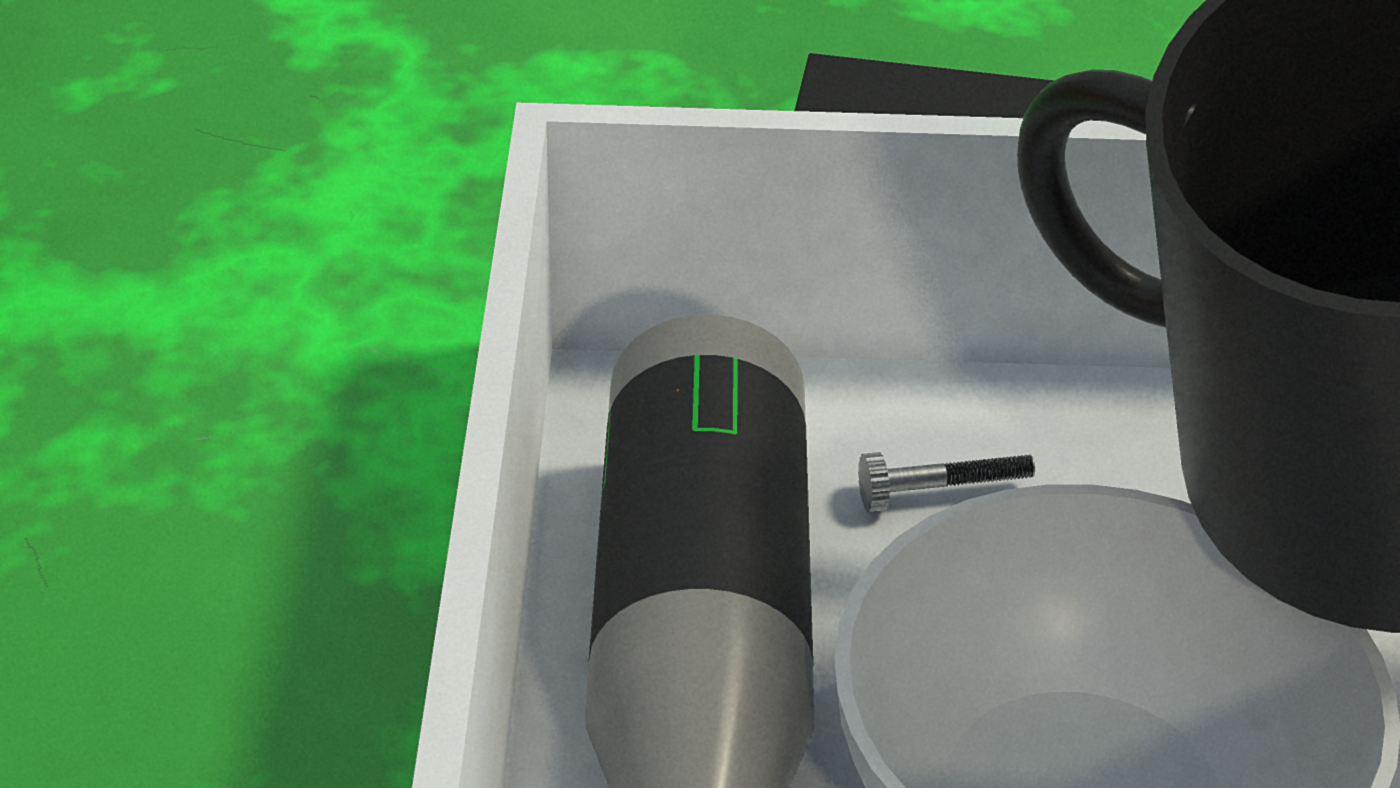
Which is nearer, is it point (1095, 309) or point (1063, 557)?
point (1063, 557)

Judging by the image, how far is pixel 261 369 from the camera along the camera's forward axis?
0.561 metres

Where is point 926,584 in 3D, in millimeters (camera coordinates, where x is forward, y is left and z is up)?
(461, -49, -41)

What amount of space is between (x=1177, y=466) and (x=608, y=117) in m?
0.168

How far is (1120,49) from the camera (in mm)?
694

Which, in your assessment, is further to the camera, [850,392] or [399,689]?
[850,392]

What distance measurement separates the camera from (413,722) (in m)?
0.471

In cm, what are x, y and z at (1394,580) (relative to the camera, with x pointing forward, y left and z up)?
(41.6, -13.6, -3.6)

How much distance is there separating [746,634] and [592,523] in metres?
0.097

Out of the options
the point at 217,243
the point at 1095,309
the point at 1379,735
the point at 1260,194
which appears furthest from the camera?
the point at 217,243

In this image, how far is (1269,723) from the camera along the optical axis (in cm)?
45.3

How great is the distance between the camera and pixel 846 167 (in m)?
0.526

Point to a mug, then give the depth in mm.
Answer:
(1241,334), 374 mm

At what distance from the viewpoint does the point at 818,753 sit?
46.3cm

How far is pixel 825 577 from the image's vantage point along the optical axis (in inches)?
19.84

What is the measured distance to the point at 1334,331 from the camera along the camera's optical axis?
0.356 m

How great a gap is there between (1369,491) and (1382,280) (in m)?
0.100

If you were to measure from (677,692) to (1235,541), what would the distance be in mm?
121
